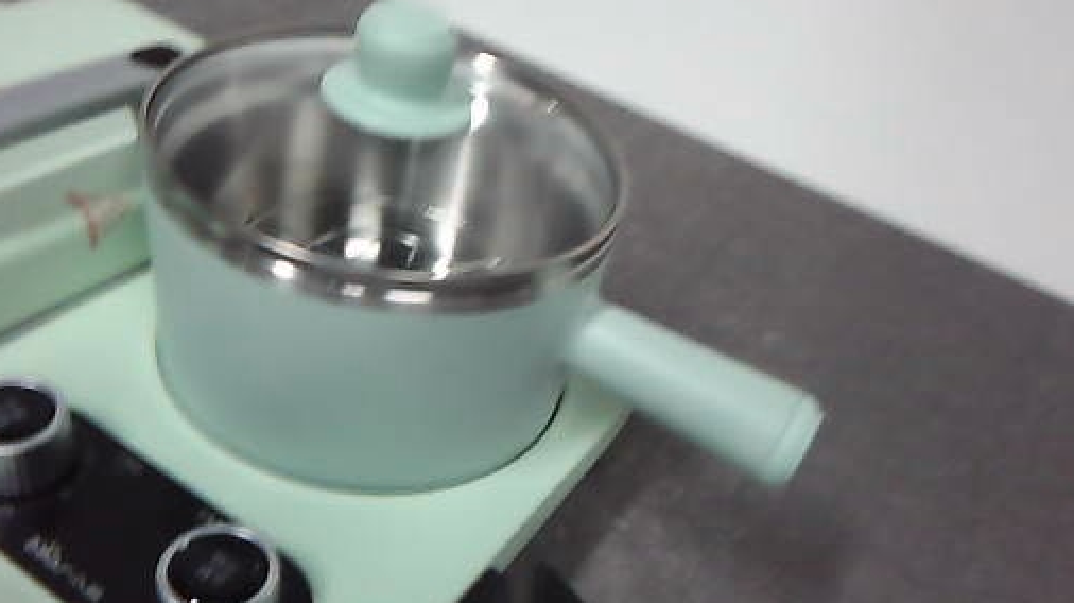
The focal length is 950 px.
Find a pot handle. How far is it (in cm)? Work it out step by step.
Pixel: (693, 393)
Opposite edges: (583, 323), (807, 450)
Span in pixels = sqrt((807 - 583)**2 + (450 - 323)**2) = 257 px
Real span ~ 7.9 cm
Distance from the camera = focal length * real span / span in pixels = 950 * 7.9 / 257 = 29.2 cm
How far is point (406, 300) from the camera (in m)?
0.264
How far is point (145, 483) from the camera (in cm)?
30.0
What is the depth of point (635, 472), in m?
0.428
